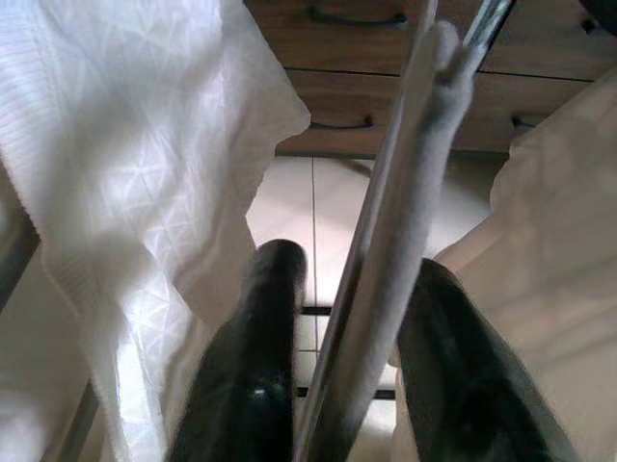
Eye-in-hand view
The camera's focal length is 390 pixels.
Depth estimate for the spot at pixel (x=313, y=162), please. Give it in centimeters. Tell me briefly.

Estimated at 98.0 cm.

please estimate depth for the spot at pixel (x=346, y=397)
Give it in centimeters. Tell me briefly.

About 6.6 cm.

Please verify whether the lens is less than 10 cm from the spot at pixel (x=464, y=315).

yes

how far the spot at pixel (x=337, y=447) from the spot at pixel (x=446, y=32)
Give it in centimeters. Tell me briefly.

Roughly 8.1 cm.

